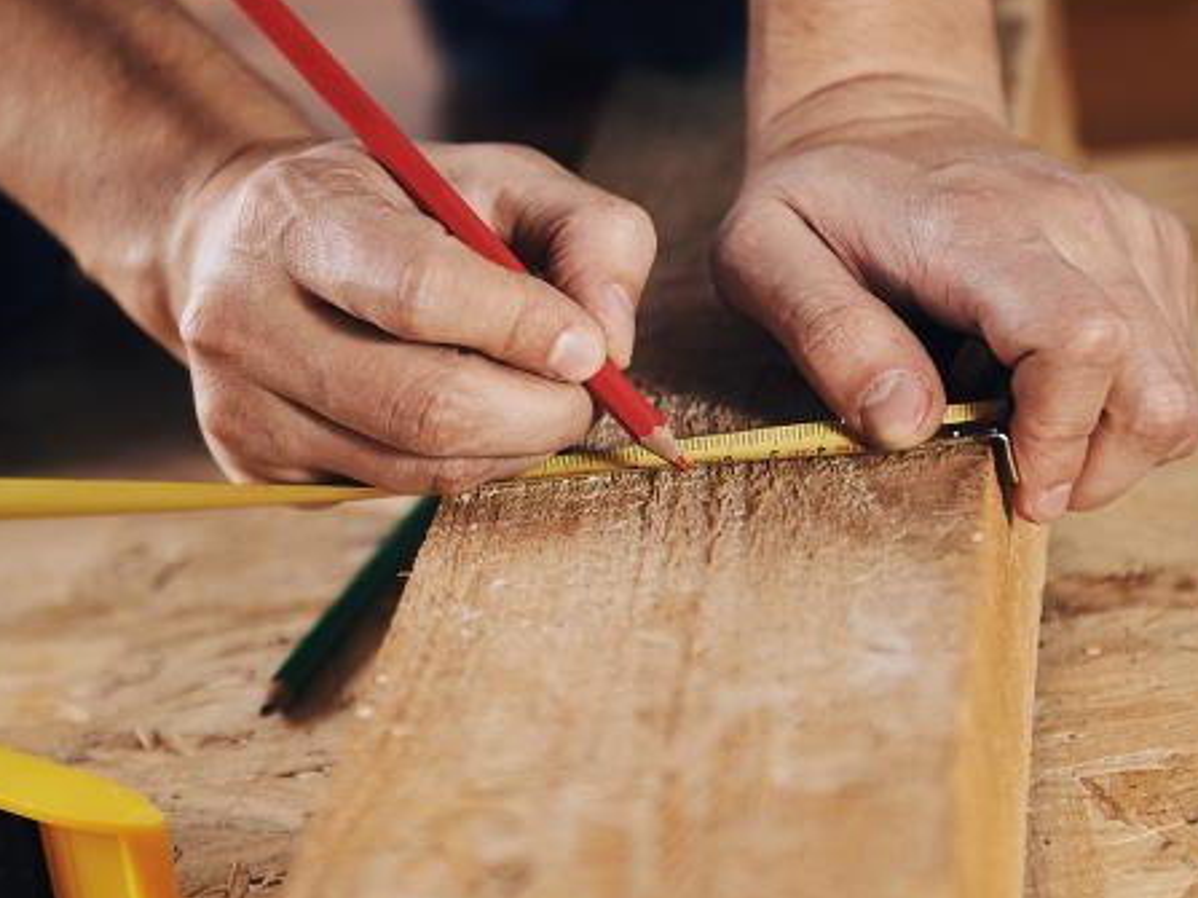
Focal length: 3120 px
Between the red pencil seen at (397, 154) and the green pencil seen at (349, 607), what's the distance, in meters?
Around 0.142 m.
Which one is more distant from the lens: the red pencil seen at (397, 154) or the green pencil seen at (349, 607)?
The green pencil.
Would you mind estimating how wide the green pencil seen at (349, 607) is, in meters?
Around 0.008 m.
